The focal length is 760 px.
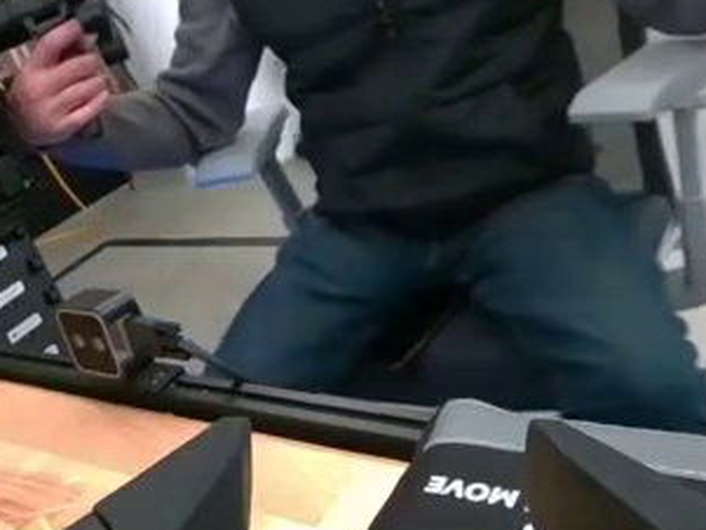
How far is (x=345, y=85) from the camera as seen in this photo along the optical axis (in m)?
0.723

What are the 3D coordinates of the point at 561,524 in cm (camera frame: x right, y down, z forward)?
(2.5, 3.2, 9.2)

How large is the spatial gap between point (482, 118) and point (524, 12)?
3.73 inches

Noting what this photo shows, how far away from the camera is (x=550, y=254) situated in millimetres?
695

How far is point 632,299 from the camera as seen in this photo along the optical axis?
665mm

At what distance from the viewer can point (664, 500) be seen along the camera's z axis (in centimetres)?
8.0

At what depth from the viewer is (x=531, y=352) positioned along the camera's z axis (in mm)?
686

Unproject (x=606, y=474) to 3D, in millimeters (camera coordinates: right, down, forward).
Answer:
(28, 24, 85)

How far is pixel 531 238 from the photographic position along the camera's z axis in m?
0.710

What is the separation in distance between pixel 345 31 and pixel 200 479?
65.3 cm

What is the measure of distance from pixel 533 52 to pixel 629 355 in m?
0.279

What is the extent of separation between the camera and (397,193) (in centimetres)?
74.5

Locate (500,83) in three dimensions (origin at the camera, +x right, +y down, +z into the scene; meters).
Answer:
(0.130, -0.161, 0.700)

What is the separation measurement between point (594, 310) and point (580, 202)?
0.116m

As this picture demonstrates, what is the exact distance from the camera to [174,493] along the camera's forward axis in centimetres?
7.7

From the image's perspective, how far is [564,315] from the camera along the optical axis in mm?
665
